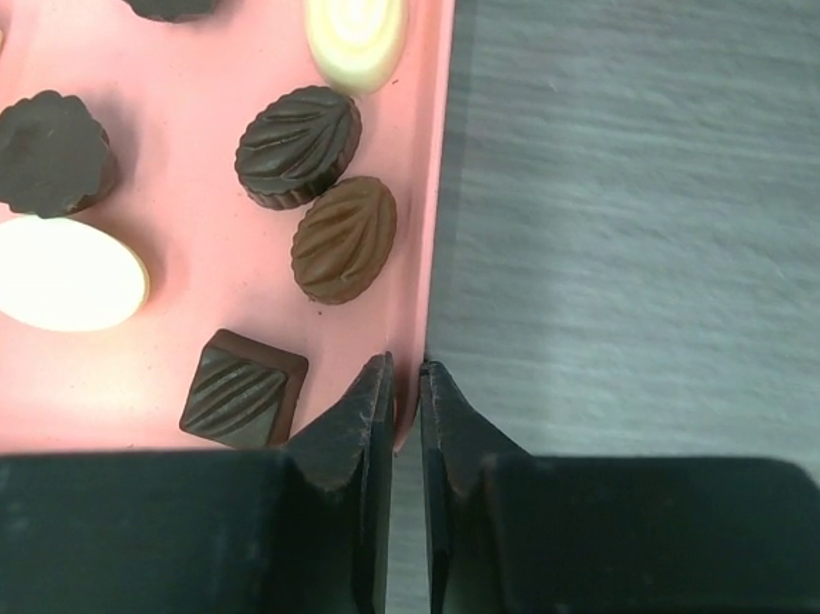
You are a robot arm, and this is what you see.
Operator: I need the width of the chocolate @ (300,142). Answer in cm. Format: JSON
Robot: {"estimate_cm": 2.4}
Operator: Next: overall length of the chocolate @ (300,142). Answer in cm. Format: JSON
Robot: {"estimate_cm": 3.5}
Operator: I'd like to know the distance between the pink tray @ (175,93) and the chocolate @ (300,142). Answer in cm. Format: JSON
Robot: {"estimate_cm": 4.1}
